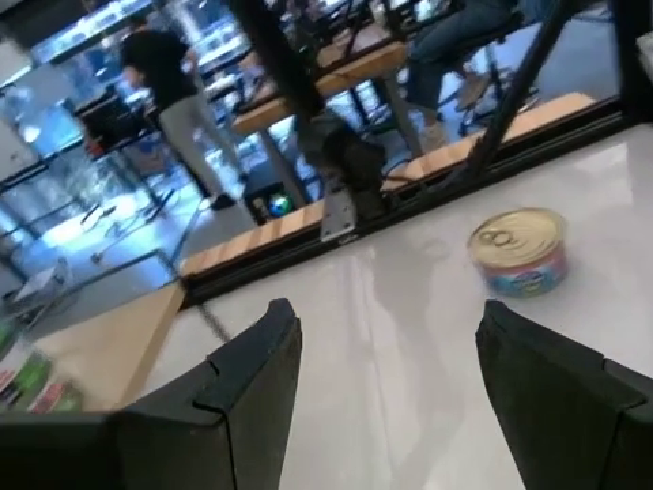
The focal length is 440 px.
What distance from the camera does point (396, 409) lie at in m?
0.366

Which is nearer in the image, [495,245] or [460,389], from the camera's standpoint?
[460,389]

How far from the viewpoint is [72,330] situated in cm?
42.1

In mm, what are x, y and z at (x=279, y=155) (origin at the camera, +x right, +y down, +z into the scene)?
(-206, -397, 1982)

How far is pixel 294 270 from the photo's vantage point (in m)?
0.637

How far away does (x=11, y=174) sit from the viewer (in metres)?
4.002

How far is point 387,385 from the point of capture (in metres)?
0.389

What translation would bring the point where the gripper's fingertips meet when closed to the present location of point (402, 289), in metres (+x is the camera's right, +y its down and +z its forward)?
(0.070, 0.029, 0.381)

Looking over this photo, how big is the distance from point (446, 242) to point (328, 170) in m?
0.181

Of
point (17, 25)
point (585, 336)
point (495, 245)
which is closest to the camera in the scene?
point (585, 336)

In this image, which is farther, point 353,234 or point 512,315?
point 353,234

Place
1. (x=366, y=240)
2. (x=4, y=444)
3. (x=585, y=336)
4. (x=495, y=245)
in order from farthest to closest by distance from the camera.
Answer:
1. (x=366, y=240)
2. (x=495, y=245)
3. (x=585, y=336)
4. (x=4, y=444)

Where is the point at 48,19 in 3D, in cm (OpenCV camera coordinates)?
(-231.7, -187.9, 377.1)

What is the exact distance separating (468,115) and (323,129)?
7.711 feet

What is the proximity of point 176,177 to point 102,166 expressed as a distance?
0.644 metres

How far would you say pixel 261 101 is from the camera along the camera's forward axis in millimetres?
2010

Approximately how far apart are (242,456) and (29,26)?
4.805 meters

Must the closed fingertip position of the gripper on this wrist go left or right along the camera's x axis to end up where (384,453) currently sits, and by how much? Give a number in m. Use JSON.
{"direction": "right", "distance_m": 0.030}

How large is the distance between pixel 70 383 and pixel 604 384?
0.336m

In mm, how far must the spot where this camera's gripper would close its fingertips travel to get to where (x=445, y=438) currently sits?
259

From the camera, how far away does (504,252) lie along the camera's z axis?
0.396 m

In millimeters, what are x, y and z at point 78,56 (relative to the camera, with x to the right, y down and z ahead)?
(-2106, -1602, 3830)

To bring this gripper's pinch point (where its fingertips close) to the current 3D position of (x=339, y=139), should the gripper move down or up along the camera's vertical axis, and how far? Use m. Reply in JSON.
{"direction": "up", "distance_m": 0.152}

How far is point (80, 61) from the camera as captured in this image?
3.845 m

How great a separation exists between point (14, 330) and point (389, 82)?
6.326ft

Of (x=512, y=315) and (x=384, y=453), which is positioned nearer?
(x=512, y=315)

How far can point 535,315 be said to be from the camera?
1.231 feet
